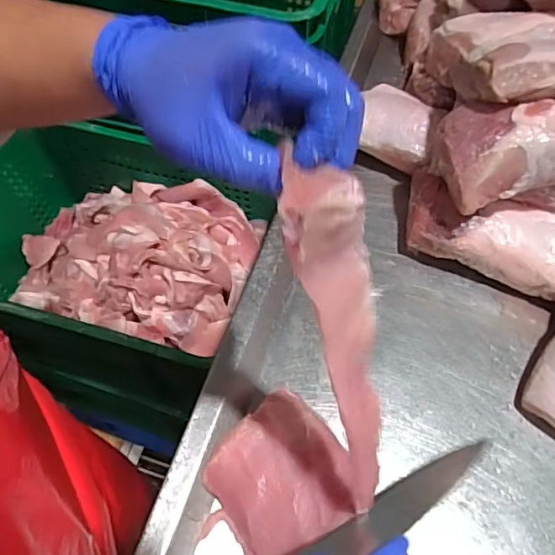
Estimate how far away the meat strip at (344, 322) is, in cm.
33.0
